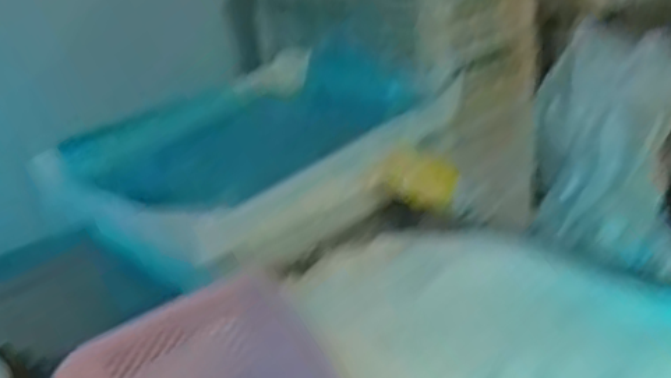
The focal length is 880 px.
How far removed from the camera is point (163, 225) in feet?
2.990

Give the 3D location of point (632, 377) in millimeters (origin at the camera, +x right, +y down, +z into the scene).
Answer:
(301, 192, 897)

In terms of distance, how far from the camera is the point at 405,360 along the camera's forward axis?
33.33 inches

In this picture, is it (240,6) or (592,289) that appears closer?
(592,289)

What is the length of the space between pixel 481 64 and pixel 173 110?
0.715 m

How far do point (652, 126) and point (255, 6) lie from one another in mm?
949

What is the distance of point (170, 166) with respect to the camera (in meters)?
1.068

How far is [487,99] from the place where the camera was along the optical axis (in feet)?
5.490

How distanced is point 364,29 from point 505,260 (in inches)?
25.34

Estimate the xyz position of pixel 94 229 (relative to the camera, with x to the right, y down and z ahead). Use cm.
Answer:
(-28.4, 4.8, 101.9)

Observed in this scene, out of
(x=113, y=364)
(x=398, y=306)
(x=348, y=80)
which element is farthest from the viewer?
(x=348, y=80)

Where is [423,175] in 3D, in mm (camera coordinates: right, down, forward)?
(110, -17, 1119)

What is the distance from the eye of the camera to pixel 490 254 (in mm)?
1060

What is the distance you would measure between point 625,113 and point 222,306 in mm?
1486

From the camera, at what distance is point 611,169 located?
2003 mm

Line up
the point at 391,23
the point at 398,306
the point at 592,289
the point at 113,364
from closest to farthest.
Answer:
the point at 113,364 → the point at 398,306 → the point at 592,289 → the point at 391,23

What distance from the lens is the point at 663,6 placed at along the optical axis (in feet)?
6.929

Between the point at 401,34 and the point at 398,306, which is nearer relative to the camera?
the point at 398,306

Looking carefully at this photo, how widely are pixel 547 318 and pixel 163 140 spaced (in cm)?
49.4

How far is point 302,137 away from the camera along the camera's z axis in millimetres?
1168

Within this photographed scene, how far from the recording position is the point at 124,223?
95.1 cm

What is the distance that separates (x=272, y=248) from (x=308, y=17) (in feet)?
2.228

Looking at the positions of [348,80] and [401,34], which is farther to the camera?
[401,34]
